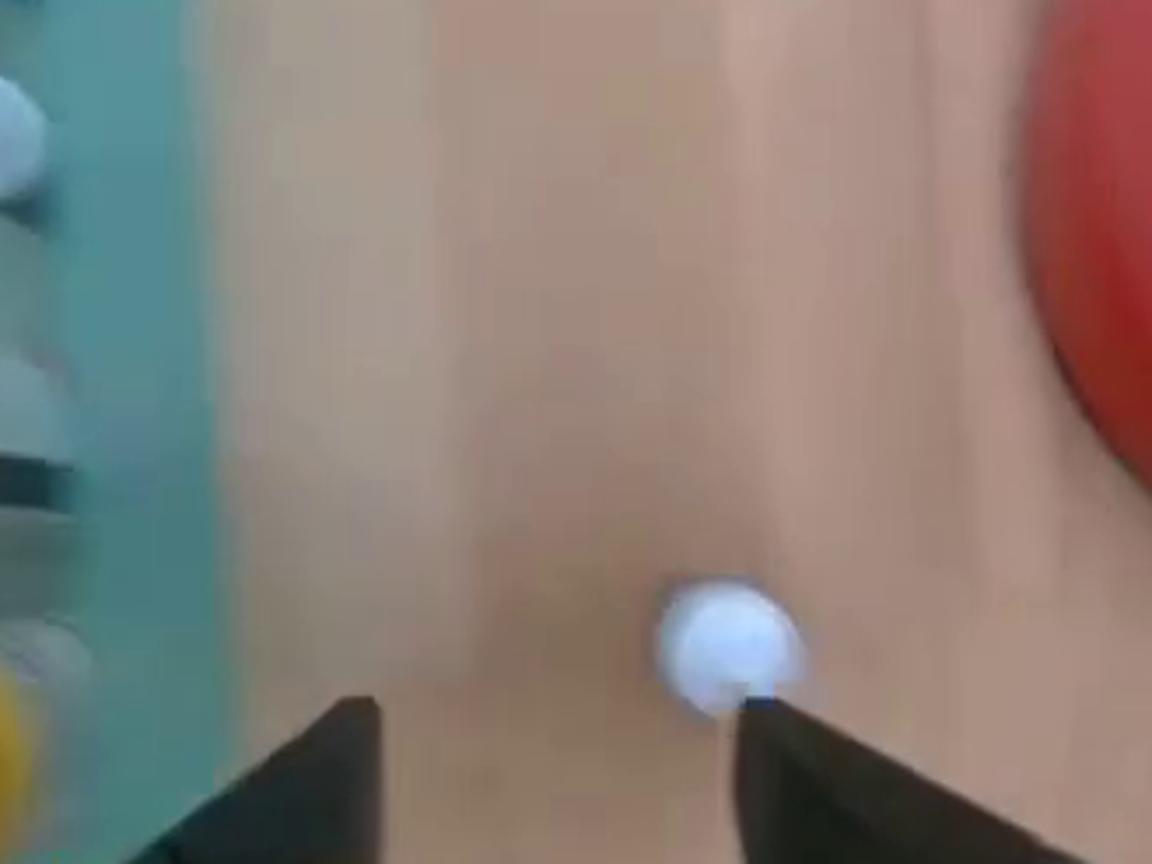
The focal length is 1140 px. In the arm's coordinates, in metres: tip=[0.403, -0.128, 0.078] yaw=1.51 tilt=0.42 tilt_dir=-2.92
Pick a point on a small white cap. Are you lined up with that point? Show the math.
Small white cap: pixel (730, 641)
Where the gripper would land: (561, 713)
Error right in the image ~ 0.023 m
Error up in the image ~ 0.012 m
Image right, in the arm's axes = (cos(yaw), sin(yaw)) = (cos(1.51), sin(1.51)) = (0.061, 0.998)
Image up, in the arm's axes = (-sin(yaw), cos(yaw)) = (-0.998, 0.061)
Move = error right * image right + error up * image up = 0.023 * (0.061, 0.998) + 0.012 * (-0.998, 0.061) = (-0.011, 0.024) m
New position = tip + move = (0.403, -0.128) + (-0.011, 0.024) = (0.392, -0.104) m
Length of the move = sqrt((-0.011)**2 + 0.024**2) = 0.026 m
Lined up (within 0.02 m)? 0.026 >= 0.02, so no
